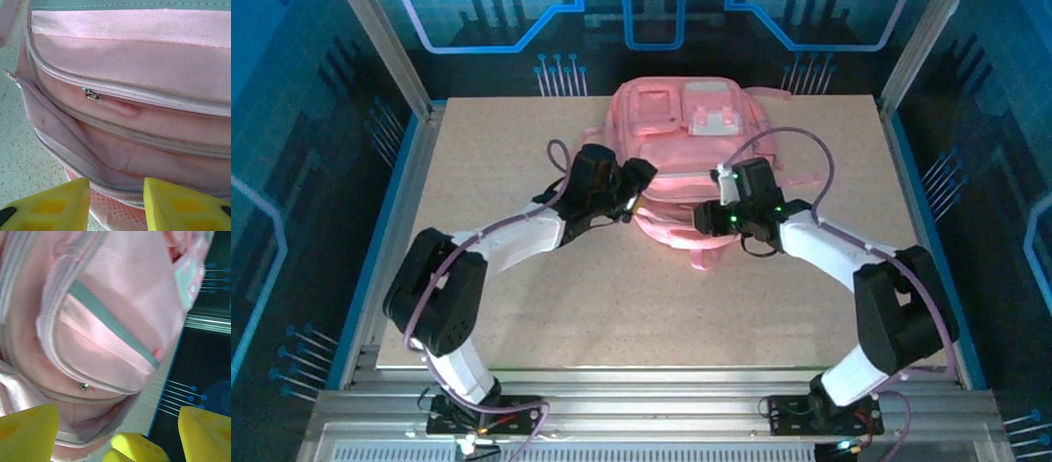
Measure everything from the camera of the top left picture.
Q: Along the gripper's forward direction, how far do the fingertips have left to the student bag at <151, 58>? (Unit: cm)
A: 4.9
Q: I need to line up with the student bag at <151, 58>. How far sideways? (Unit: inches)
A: 0.8 right
